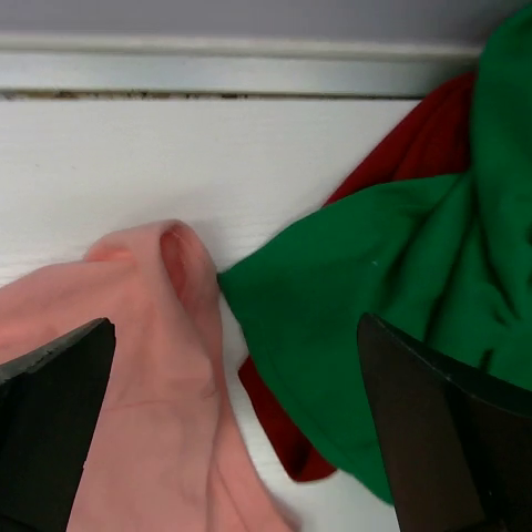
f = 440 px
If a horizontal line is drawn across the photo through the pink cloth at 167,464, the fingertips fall above it.
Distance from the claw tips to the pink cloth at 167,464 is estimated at 0.12m.
